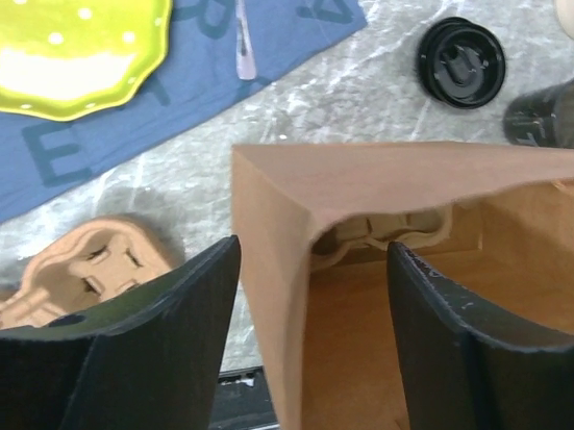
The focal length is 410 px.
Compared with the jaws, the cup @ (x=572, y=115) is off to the right.
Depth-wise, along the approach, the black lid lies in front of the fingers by 12.5 in.
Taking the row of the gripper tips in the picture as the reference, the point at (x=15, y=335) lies below it.
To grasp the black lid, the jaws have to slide right.
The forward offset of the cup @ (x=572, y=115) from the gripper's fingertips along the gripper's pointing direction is 10.3 in.
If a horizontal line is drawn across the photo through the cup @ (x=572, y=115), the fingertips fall below it.
